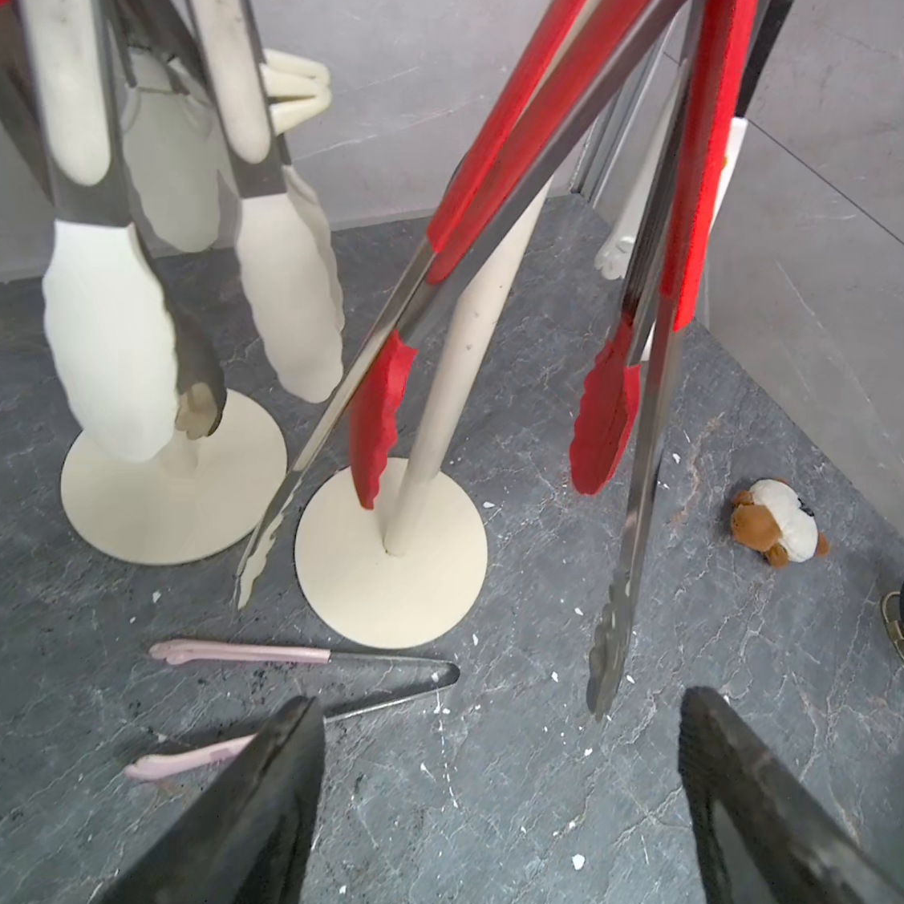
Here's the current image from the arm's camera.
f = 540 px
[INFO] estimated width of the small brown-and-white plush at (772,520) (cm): 6.9
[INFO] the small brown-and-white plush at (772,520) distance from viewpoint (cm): 48.0
